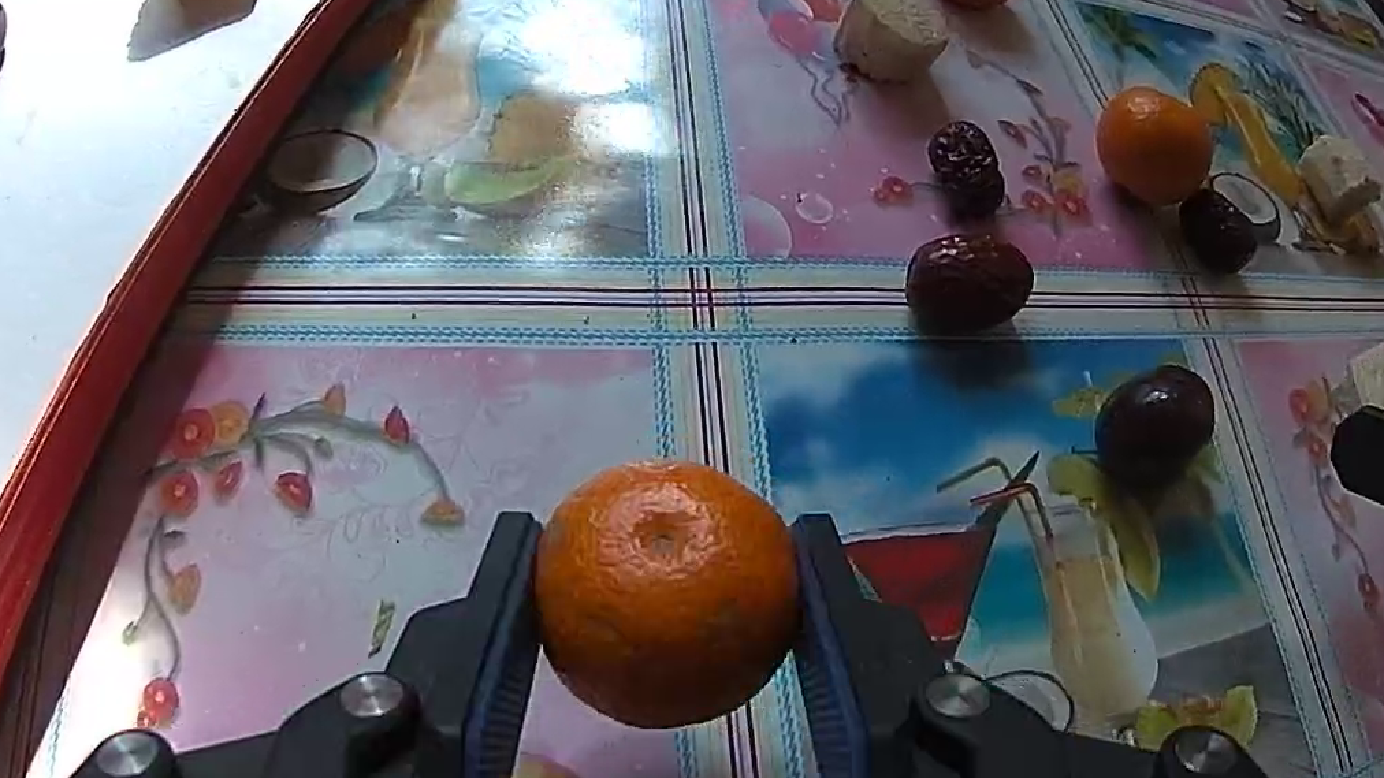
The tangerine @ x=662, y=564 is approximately 0.033 metres in width.
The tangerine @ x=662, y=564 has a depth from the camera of 0.098 metres.
